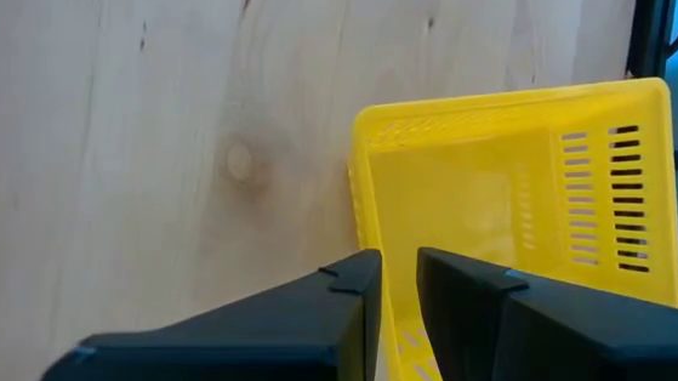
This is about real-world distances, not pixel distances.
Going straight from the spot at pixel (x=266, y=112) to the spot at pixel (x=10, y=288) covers 0.12 m.
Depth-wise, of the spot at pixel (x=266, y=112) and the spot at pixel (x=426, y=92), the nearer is the spot at pixel (x=266, y=112).
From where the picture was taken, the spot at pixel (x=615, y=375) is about 0.03 m away.
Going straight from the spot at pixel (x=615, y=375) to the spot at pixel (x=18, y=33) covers 0.21 m.
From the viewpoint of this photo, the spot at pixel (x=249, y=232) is 0.19 m away.
